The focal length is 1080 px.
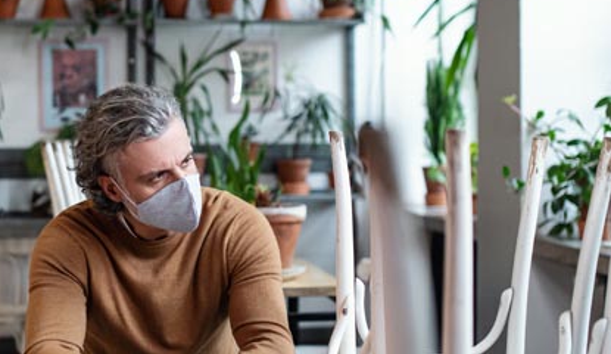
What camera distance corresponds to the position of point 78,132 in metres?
2.15

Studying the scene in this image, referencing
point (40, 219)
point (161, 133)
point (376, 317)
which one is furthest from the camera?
point (40, 219)

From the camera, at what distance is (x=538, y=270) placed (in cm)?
343

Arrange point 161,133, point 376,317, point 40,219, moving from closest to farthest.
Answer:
point 376,317 → point 161,133 → point 40,219

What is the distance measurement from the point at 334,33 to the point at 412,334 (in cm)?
478

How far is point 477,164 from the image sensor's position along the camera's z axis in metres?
3.88

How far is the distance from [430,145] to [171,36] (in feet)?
4.35

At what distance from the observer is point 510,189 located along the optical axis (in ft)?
11.7

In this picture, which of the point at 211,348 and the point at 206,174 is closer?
the point at 211,348

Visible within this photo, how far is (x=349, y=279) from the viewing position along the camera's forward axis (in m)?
1.68

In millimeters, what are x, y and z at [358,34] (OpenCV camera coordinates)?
(255, -692, 5370)

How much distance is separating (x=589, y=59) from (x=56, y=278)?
7.15 feet

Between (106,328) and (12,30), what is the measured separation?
3336mm

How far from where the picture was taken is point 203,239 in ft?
6.74

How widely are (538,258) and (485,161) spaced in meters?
0.45

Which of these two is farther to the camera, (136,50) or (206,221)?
(136,50)

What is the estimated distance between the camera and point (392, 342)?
26.0 inches

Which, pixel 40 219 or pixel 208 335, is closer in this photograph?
pixel 208 335

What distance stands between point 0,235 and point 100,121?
3.12 m

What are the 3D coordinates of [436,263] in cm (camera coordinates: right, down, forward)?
(56, 37, 470)

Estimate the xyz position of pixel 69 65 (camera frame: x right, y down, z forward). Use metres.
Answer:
(-1.12, -0.53, 5.09)

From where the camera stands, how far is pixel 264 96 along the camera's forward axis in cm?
523

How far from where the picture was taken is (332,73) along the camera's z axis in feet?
17.5
